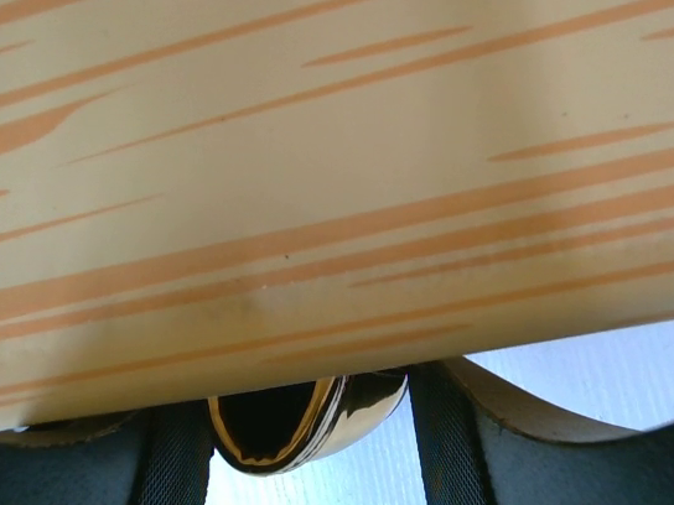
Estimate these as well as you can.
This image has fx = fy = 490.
### What's the depth of the surface at 138,245 in this frame, in metres? No need to be exact. Return JSON.
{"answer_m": 0.07}

### How much distance lies between the surface at 117,78 and the surface at 587,270, point to point, in metres? No need to be exact. Return JSON.
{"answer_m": 0.07}

### Let me know the depth of the surface at 117,78. Answer in metres. No need to be exact. Return JSON.
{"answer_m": 0.07}

